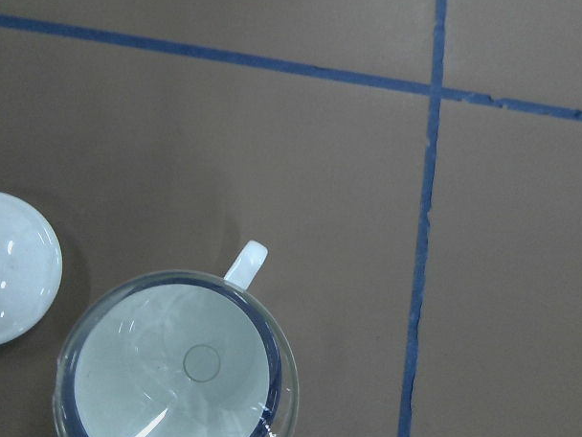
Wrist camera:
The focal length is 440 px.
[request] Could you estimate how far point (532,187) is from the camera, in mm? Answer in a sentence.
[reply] The camera is 367 mm from point (532,187).
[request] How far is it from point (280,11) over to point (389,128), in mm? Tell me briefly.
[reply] Around 129 mm.
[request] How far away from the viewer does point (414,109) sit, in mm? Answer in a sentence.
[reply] The depth is 364 mm.
